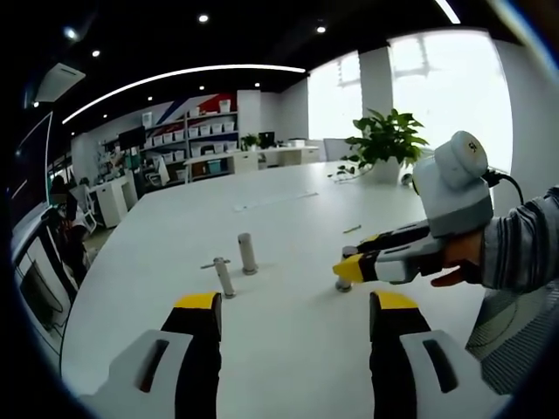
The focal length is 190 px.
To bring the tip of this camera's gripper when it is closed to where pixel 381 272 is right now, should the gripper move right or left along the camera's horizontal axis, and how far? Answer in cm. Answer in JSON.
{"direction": "right", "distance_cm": 8.1}

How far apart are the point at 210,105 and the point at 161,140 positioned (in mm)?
1844

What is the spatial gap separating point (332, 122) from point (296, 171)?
3.198m

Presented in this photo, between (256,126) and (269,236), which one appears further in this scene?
(256,126)

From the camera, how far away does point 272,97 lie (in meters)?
5.169

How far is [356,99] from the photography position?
2814 mm

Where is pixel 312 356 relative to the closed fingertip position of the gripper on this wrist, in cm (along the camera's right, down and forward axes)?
(1.9, 8.8, 3.1)

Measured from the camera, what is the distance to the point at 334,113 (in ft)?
11.359

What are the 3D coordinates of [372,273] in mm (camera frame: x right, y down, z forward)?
(80, 59, 162)

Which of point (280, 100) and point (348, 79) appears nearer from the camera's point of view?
point (348, 79)

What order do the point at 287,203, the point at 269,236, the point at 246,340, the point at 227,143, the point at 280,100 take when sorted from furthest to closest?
the point at 280,100, the point at 227,143, the point at 287,203, the point at 269,236, the point at 246,340

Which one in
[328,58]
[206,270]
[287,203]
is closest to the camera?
[206,270]

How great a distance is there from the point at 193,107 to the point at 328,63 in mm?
4045

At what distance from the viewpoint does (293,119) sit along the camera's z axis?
4.931m

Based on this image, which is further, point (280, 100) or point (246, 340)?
point (280, 100)

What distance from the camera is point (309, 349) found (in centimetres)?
15.5

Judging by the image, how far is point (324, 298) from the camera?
222mm

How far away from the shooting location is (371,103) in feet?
7.917

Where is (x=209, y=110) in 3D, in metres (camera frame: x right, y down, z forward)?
(-2.479, -3.146, 4.600)

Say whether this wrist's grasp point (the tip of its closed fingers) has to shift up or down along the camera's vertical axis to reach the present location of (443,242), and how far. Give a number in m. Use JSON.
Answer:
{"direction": "up", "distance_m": 0.036}

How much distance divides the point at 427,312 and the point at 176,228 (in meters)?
0.557

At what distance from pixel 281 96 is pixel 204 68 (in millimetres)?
2976

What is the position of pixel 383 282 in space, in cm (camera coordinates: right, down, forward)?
(13.9, 10.2, 23.6)

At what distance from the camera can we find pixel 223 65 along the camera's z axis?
2.849m

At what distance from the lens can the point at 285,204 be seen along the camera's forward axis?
0.550 meters

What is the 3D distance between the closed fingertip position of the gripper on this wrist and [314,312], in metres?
0.111

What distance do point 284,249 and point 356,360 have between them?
23.1 centimetres
